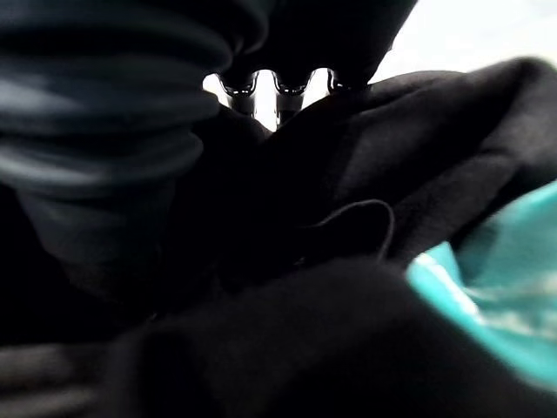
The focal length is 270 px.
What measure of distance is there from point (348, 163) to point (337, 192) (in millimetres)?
10

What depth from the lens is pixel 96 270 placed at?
0.240 feet

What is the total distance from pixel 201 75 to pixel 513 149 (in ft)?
0.297

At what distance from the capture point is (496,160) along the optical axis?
0.080m

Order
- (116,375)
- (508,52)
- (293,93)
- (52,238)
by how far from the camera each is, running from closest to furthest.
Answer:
(116,375) → (52,238) → (293,93) → (508,52)

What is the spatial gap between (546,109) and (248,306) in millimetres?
105

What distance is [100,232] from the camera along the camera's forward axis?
0.070 meters

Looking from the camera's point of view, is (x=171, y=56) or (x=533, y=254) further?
(x=533, y=254)

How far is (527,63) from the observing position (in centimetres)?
8.3

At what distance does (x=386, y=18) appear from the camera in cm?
8.3

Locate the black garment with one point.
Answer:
(365, 217)

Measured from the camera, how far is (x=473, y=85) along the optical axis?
86mm

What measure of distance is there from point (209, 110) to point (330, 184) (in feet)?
0.151

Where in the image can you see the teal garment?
[487,296]

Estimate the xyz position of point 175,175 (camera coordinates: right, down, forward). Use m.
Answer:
(-0.022, -0.011, 0.068)

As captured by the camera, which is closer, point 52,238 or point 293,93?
point 52,238

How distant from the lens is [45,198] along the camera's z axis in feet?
0.203

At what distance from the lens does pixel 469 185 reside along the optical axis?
0.079m

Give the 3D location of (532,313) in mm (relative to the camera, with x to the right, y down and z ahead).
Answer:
(71, 24, 72)
